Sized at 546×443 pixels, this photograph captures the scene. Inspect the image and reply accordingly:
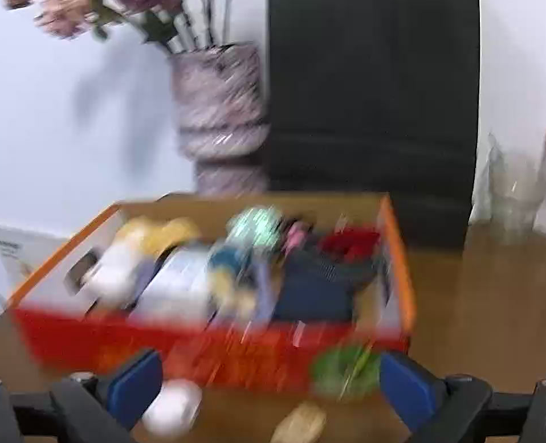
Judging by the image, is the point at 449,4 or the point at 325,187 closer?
the point at 449,4

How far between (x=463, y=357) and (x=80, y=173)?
81.7cm

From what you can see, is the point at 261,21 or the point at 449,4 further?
the point at 261,21

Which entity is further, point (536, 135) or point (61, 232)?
point (61, 232)

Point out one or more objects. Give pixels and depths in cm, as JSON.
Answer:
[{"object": "black paper bag", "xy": [374, 90], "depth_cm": 45.4}]

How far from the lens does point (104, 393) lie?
0.09 m

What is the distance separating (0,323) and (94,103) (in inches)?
19.63

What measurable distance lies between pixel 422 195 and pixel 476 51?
17.8 cm

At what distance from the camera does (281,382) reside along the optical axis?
0.949ft

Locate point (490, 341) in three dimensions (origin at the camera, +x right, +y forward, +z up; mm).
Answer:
(195, 333, -104)

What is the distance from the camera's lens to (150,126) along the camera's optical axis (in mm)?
731

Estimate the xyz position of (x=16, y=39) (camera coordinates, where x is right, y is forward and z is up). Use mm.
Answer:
(-581, 776, 429)

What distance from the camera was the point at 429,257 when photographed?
0.48 meters

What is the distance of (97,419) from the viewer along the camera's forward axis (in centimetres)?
6.9

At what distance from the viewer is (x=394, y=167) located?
477mm

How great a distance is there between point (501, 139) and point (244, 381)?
45.8cm

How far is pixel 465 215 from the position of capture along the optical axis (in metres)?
0.45

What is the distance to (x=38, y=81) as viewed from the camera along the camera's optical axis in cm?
79.8
